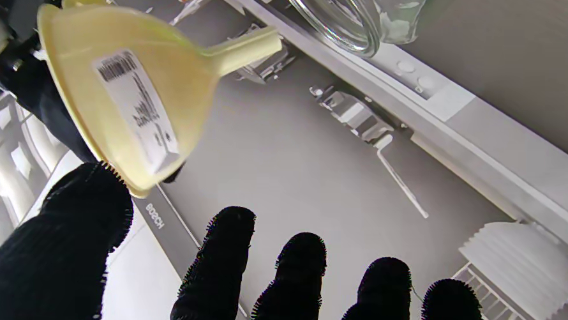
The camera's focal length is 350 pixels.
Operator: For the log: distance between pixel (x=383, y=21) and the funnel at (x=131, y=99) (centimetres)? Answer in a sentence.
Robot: In the real scene, pixel (x=383, y=21) and the funnel at (x=131, y=99) are separated by 14.9 cm, point to point.
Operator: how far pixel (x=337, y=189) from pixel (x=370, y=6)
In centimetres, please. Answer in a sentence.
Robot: The actual distance between pixel (x=337, y=189) and pixel (x=370, y=6) is close to 33.9 cm.
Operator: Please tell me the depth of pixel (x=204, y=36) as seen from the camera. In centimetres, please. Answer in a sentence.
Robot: Pixel (x=204, y=36) is at a depth of 72.0 cm.
